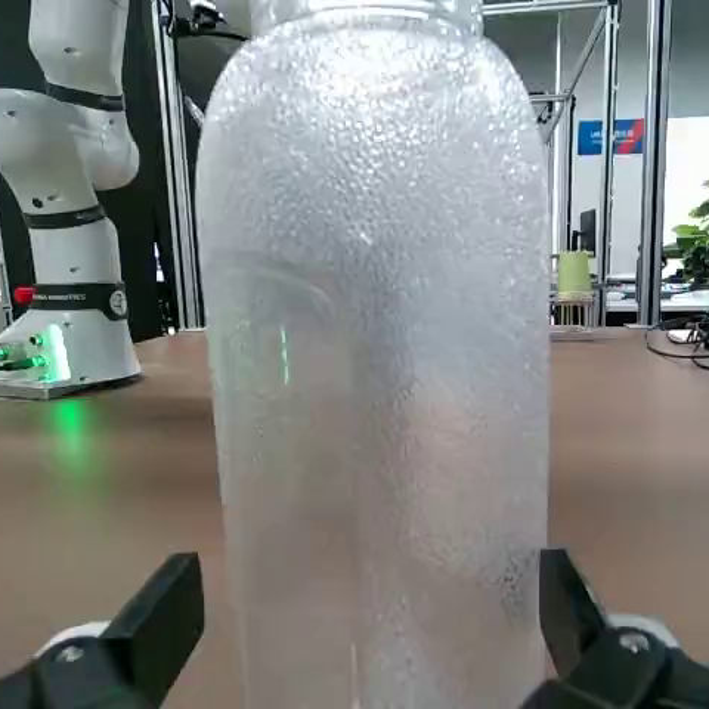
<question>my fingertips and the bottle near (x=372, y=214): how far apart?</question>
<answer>0.09 meters.</answer>
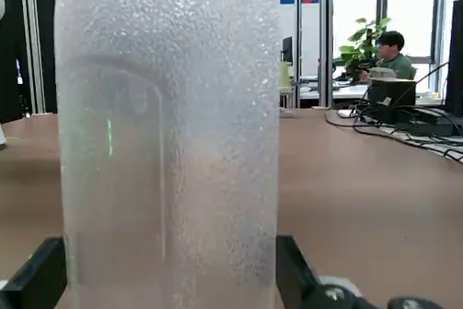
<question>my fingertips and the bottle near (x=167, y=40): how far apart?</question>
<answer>0.09 meters.</answer>
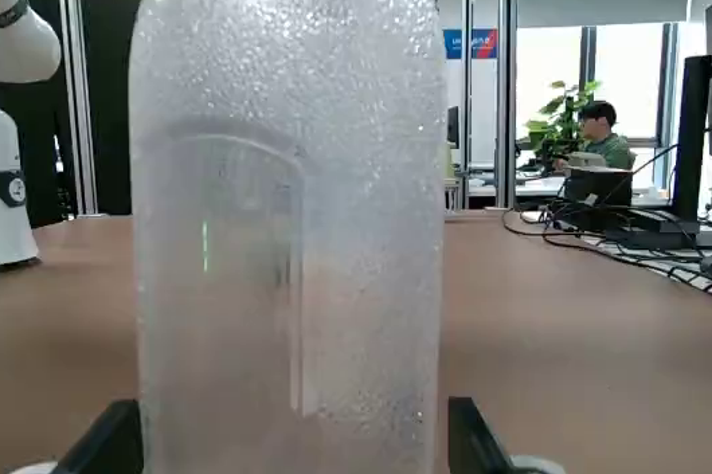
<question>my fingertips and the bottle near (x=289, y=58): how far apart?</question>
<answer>0.10 meters.</answer>
